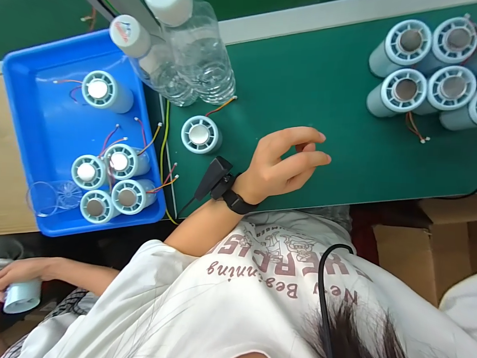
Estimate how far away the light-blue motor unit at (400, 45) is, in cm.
32.2
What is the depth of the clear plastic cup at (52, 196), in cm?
39.7
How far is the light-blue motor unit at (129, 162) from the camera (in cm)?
36.1
